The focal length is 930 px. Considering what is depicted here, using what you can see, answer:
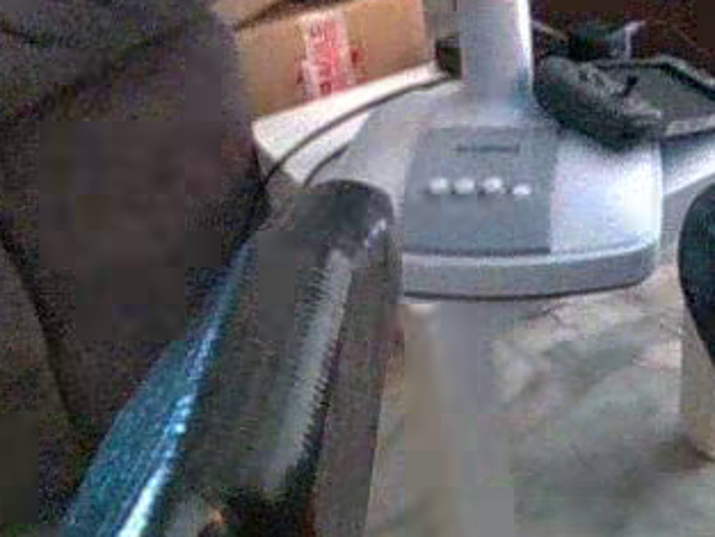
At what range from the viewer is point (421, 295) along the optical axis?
0.62 meters

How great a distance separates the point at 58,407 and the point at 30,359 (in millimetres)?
67

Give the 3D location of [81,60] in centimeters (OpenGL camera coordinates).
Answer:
(-20.2, 15.5, -69.3)

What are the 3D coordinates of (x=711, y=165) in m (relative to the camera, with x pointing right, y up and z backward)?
(0.283, 0.081, -0.701)

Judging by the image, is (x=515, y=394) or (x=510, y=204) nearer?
(x=510, y=204)

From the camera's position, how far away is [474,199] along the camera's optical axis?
0.62 m

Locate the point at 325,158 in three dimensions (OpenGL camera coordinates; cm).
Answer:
(-2.6, 9.4, -78.5)

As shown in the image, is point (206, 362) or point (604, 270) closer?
point (206, 362)

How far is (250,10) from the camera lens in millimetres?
887

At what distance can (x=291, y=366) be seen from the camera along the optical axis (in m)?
0.07

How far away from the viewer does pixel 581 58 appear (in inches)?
31.83

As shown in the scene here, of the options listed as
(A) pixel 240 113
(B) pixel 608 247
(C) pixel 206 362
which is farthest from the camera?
(A) pixel 240 113

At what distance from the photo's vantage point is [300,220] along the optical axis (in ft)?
0.28

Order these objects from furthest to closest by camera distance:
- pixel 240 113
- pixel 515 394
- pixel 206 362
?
pixel 515 394
pixel 240 113
pixel 206 362

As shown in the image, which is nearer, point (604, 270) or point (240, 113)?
point (604, 270)

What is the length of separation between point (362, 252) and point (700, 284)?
40 mm

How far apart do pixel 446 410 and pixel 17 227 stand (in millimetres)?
361

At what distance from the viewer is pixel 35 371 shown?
819 millimetres

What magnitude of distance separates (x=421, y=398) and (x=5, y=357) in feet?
1.11

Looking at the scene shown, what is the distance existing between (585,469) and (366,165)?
0.42 m

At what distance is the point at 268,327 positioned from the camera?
0.07 meters

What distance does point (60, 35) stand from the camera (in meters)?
0.68

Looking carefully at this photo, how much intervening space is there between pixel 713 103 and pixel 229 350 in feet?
2.40
